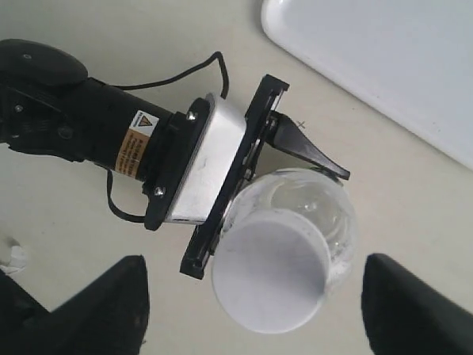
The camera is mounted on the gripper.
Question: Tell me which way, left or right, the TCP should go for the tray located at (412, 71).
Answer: Right!

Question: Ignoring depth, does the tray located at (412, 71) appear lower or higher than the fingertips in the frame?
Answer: In the frame, the tray located at (412, 71) appears higher than the fingertips.

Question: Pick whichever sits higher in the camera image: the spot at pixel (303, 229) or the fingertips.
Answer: In the camera image, the spot at pixel (303, 229) appears higher than the fingertips.

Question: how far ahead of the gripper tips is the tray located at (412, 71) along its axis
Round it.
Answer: The tray located at (412, 71): 24 centimeters.

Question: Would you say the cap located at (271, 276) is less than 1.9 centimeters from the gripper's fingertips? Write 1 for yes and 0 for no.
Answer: 1

